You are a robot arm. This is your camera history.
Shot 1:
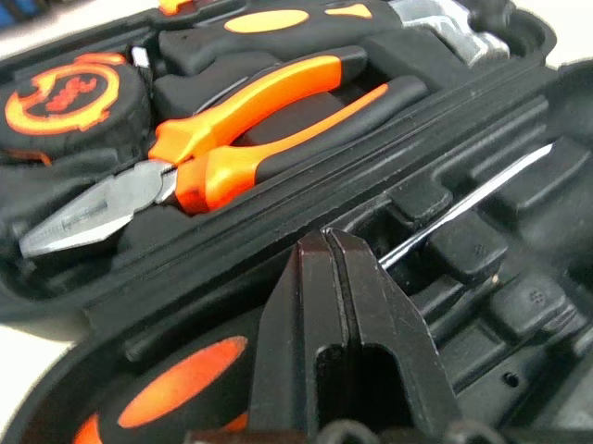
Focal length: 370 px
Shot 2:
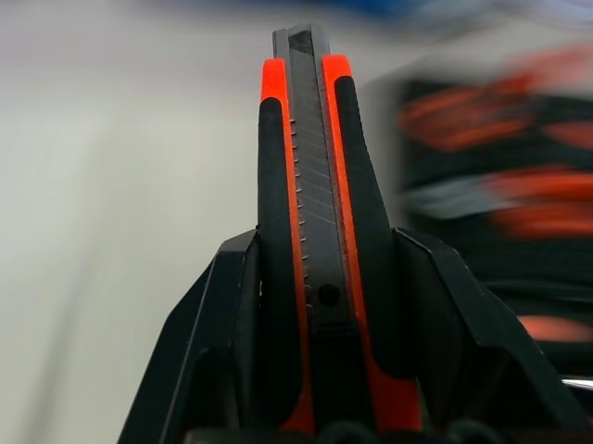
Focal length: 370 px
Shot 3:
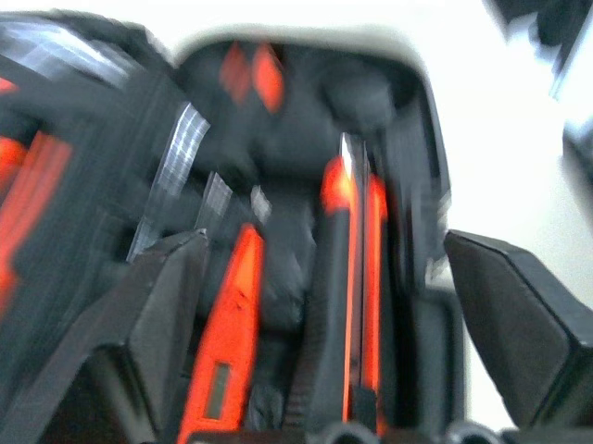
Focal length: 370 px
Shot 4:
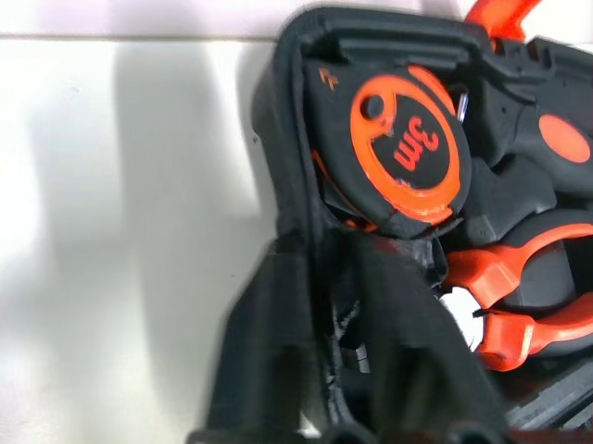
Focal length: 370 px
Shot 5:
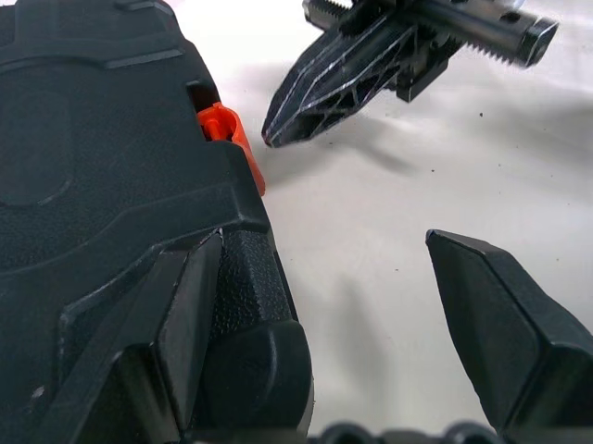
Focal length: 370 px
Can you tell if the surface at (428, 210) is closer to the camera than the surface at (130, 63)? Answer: No.
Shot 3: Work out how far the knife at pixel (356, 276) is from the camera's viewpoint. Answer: 13.3 centimetres.
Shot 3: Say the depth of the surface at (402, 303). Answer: 13.5 centimetres.
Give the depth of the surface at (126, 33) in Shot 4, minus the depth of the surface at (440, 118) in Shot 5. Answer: -11.7 centimetres.
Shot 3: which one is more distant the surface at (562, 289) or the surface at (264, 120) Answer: The surface at (264, 120).
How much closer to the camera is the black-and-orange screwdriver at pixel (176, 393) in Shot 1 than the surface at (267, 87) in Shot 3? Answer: 11.7 centimetres.
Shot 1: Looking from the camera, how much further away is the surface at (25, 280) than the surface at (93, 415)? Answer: 3.0 centimetres.
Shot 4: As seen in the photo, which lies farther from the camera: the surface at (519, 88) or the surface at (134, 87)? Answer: The surface at (519, 88).
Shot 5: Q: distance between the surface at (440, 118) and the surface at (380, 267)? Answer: 11.6 centimetres.
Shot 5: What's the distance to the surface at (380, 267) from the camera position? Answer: 16.1 centimetres.
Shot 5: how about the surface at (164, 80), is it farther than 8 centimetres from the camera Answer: Yes.
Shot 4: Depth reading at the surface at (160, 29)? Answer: 10.9 centimetres.
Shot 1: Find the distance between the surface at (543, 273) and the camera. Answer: 10.0 centimetres.
